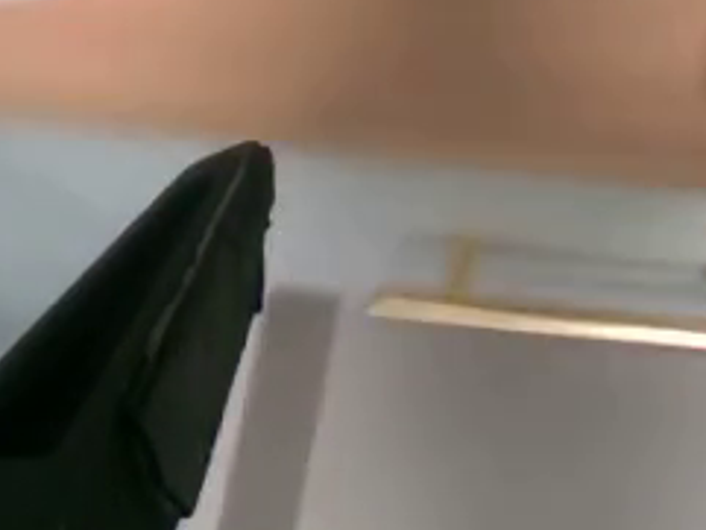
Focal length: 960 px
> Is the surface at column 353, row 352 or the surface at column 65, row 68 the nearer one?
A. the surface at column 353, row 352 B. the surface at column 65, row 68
B.
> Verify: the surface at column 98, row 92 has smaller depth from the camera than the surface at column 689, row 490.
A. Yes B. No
A.
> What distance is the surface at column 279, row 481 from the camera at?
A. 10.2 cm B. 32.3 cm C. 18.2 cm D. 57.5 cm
D.
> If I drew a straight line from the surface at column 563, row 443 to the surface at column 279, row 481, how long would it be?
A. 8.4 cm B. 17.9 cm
B.
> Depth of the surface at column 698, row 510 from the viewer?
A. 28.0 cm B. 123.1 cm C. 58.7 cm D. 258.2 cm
C.
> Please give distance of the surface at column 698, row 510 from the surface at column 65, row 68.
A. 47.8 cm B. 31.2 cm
A.
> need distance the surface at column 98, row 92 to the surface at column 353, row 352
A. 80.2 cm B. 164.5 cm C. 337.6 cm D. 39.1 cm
D.
